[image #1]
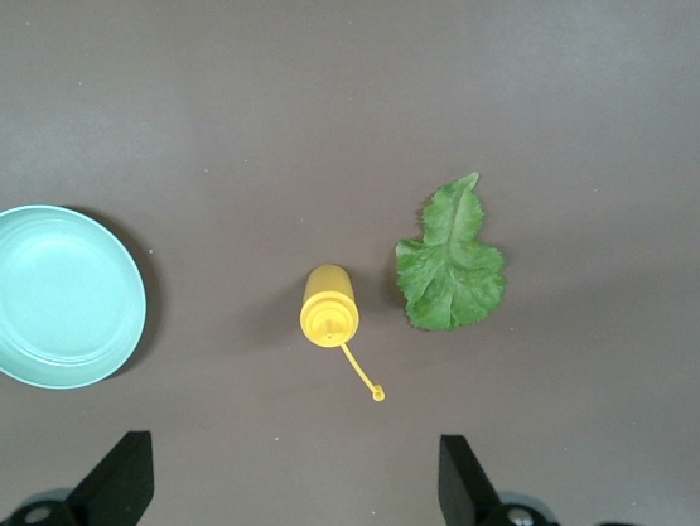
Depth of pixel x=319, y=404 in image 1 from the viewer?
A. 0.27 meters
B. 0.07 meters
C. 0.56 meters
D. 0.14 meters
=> C
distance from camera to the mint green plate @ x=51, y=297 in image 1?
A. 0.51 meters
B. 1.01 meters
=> A
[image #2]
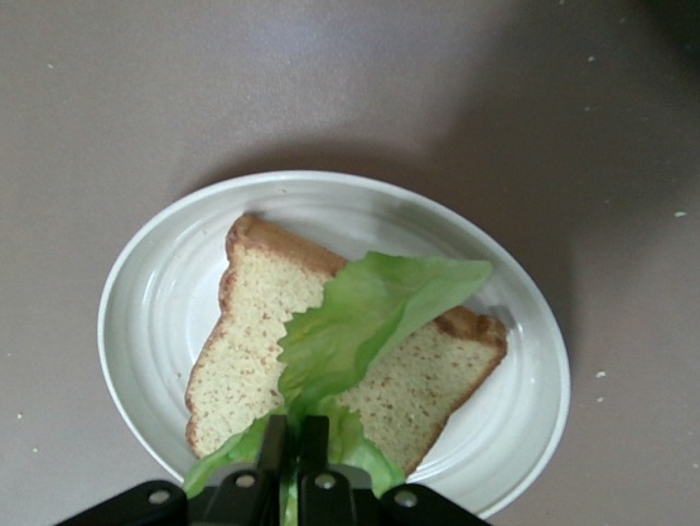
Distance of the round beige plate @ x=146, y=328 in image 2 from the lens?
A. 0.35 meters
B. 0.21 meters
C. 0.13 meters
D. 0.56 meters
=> B
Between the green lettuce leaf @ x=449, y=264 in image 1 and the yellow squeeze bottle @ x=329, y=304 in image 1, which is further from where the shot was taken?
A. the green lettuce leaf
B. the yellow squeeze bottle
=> A
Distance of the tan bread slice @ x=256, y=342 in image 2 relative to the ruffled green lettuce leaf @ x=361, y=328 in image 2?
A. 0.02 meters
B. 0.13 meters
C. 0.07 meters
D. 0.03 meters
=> C
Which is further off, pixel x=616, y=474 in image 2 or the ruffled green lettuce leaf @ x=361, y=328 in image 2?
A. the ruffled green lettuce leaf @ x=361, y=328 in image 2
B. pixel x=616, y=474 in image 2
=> B
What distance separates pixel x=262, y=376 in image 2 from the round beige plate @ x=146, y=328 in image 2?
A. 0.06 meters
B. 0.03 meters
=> A
